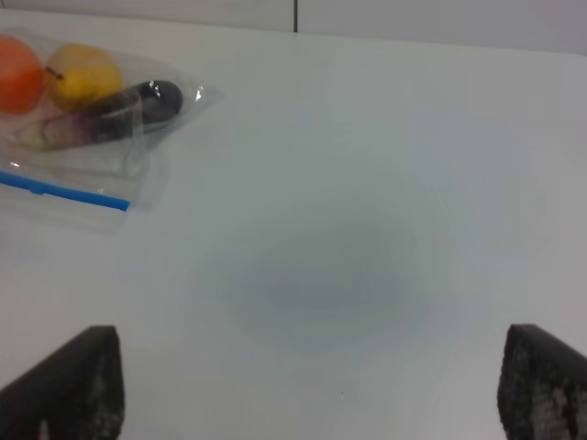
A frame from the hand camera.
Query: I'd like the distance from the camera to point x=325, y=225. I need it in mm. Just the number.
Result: 495
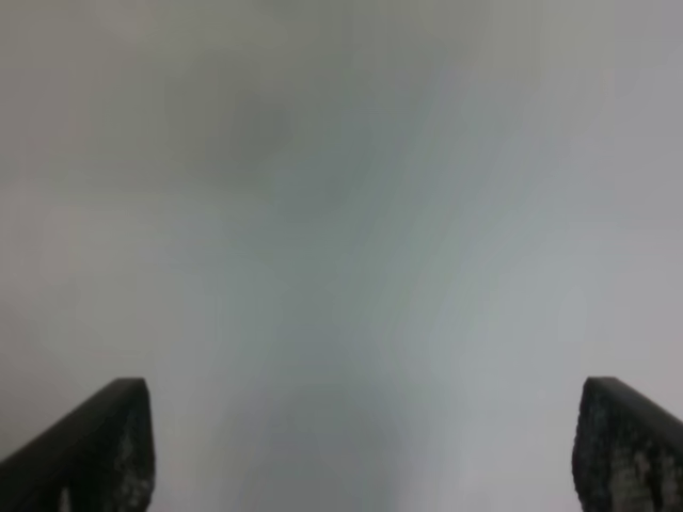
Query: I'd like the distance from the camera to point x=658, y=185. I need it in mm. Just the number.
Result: 336
